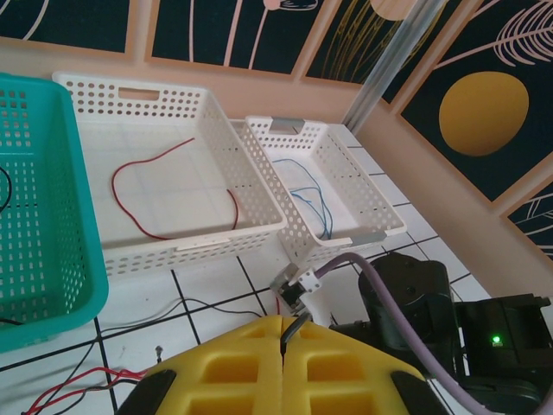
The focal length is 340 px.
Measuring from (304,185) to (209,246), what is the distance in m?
0.304

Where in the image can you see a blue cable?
(320, 194)

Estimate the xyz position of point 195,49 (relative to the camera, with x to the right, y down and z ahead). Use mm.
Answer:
(-141, -284, 605)

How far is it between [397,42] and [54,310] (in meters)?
0.874

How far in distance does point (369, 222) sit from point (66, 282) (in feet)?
1.646

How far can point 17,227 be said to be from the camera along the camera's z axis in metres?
0.406

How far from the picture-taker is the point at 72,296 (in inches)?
13.44

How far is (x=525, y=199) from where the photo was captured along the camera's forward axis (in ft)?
2.232

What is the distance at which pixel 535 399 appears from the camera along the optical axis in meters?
0.245

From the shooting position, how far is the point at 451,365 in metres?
0.271

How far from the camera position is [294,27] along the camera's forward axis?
2.192 ft

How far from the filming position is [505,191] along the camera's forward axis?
0.709 meters

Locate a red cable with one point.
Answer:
[112,182]

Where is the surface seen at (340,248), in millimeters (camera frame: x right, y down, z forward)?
(101, 60, 524)

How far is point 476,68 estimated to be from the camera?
0.724 m

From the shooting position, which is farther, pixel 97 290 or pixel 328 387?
pixel 97 290

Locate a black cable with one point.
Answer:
(293, 329)

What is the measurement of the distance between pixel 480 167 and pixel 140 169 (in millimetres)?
693

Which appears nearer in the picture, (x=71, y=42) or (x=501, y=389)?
(x=501, y=389)

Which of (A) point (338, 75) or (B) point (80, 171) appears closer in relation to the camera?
(B) point (80, 171)
